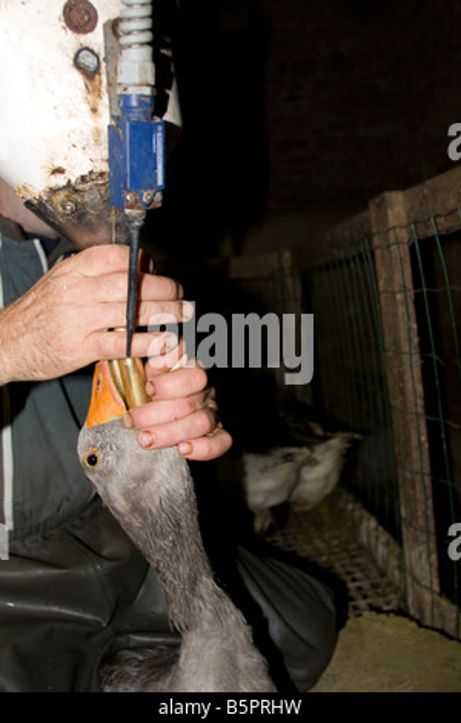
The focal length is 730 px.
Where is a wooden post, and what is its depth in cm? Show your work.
Pixel: (407, 402)
Endpoints: (389, 193), (426, 623)
Span in the image = √((426 − 389)² + (623 − 193)²) = 432 px
Real span ≈ 65.3 cm
Depth = focal length × real span ÷ span in the image = 730 × 65.3 ÷ 432 = 110.3 cm
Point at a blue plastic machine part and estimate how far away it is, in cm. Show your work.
Pixel: (135, 153)
Endpoints: (134, 206), (137, 96)
Span in the image = √((137 − 134)² + (206 − 96)²) = 110 px
Real span ≈ 9.0 cm
Depth = focal length × real span ÷ span in the image = 730 × 9.0 ÷ 110 = 59.7 cm
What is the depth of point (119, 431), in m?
0.727
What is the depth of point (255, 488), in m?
1.545
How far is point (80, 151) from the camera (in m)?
0.625
